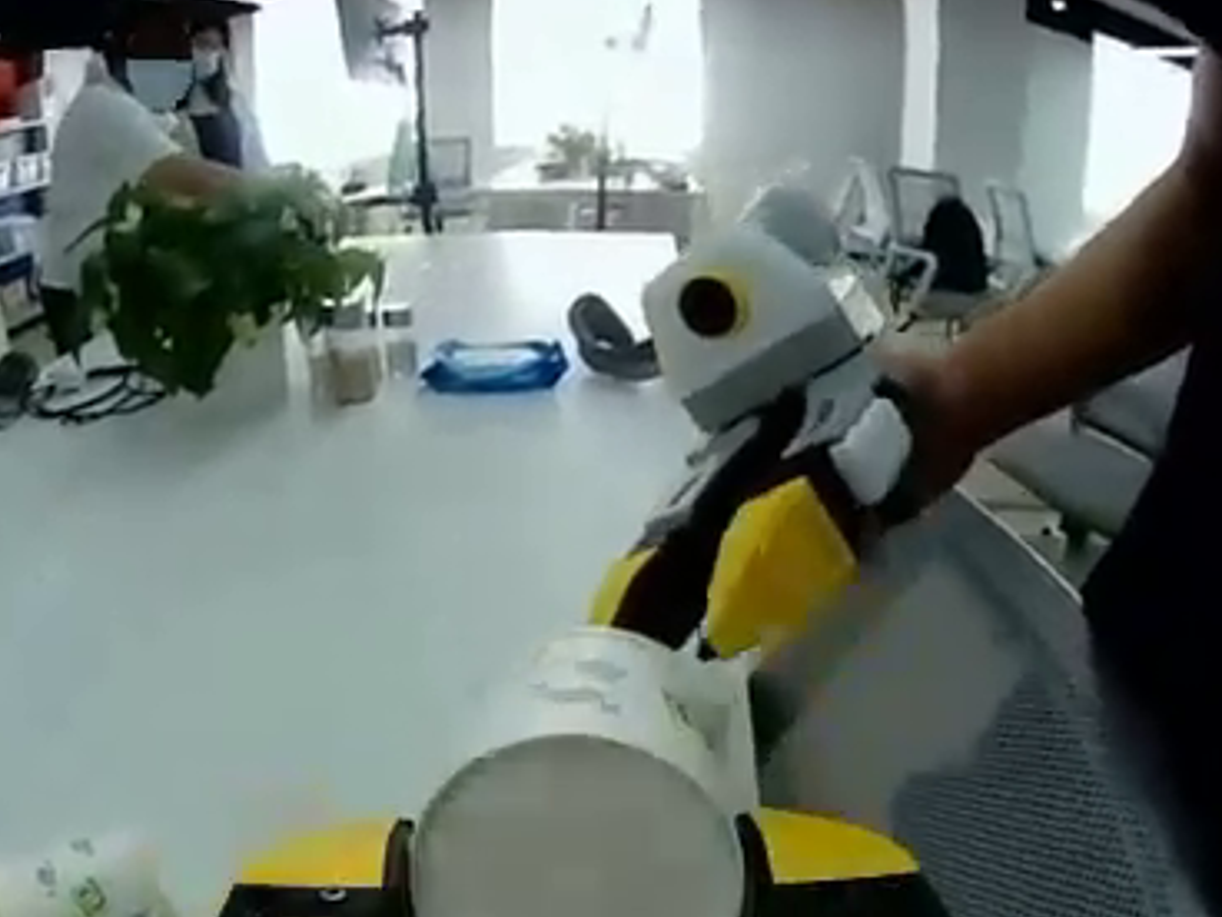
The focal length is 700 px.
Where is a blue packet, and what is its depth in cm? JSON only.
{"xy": [486, 363], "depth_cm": 86.3}
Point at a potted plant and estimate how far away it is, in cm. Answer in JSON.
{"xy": [200, 267], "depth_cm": 65.9}
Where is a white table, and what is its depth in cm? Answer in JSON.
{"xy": [217, 593], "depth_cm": 50.7}
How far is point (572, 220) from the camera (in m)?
3.45
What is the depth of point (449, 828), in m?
0.10
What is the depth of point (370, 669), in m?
0.44
